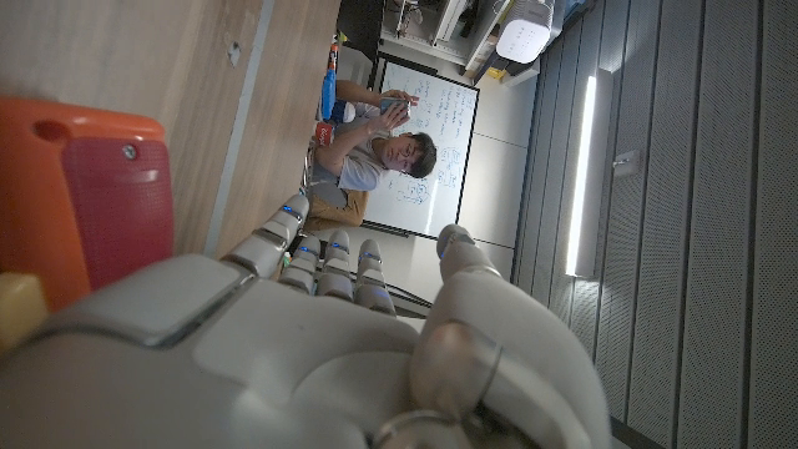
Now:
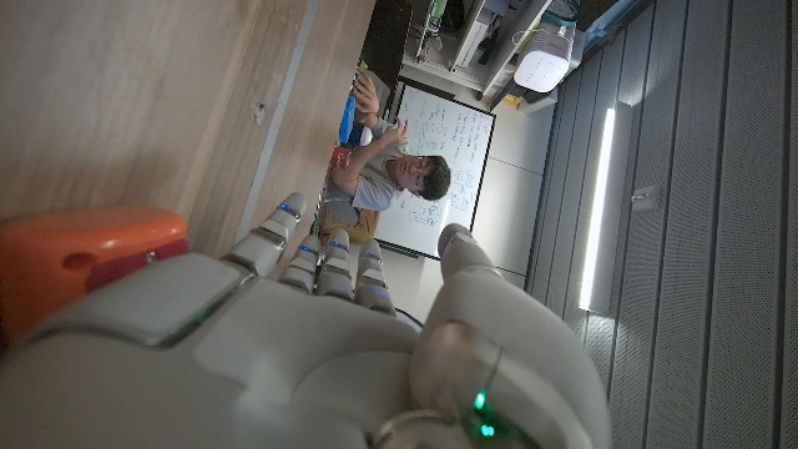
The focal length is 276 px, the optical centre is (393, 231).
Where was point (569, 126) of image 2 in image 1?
[552, 97]
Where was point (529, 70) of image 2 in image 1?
[510, 40]
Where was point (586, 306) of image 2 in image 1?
[572, 271]
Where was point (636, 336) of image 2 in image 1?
[619, 299]
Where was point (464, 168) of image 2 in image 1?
[450, 145]
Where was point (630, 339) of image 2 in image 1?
[613, 303]
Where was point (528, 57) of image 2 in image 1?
[509, 27]
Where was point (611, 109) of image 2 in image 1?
[592, 76]
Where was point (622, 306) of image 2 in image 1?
[606, 270]
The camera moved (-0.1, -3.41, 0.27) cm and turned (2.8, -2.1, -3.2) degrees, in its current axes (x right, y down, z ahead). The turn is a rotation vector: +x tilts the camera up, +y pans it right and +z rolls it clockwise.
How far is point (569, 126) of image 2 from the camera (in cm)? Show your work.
Match in image 1: (552, 97)
Lens distortion: small, but non-square pixels can throw off triangulation
Depth by eye ~ 231.0 cm
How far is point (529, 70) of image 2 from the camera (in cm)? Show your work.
Match in image 1: (510, 40)
Lens distortion: small, but non-square pixels can throw off triangulation
Depth by eye ~ 184.9 cm
